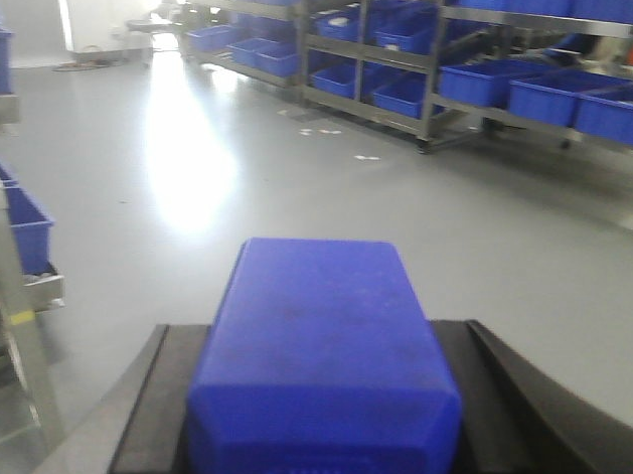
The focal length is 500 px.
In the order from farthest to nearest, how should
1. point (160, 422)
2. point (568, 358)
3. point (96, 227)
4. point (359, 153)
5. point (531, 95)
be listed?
point (359, 153), point (531, 95), point (96, 227), point (568, 358), point (160, 422)

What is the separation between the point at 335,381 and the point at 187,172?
2.822 m

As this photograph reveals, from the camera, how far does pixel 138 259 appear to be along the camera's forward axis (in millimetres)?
2004

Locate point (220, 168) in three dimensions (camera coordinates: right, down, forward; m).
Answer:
(-0.546, -0.393, 2.827)

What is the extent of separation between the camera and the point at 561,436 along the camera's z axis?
0.072m

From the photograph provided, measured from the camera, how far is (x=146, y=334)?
64.26 inches

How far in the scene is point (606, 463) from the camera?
6.5cm

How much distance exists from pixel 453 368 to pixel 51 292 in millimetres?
1653

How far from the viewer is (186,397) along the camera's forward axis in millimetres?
83

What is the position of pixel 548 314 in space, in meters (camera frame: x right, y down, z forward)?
(0.797, 0.265, 1.729)

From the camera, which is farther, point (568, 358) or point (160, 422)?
point (568, 358)

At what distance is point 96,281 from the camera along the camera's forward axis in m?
1.872

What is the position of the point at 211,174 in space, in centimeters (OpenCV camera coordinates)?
(-58.2, -34.9, 275.4)

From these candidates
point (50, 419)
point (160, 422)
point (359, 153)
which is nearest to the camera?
point (160, 422)

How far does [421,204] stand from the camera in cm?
245.9

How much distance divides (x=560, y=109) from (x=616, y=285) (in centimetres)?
88.2

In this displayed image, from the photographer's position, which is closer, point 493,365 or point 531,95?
point 493,365

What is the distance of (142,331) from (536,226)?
1.725 meters

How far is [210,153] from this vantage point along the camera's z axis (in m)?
3.045

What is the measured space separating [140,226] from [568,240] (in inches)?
73.98

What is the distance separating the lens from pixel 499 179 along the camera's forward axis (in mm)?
2723

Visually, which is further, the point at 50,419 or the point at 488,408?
the point at 50,419

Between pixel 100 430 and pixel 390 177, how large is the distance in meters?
2.720
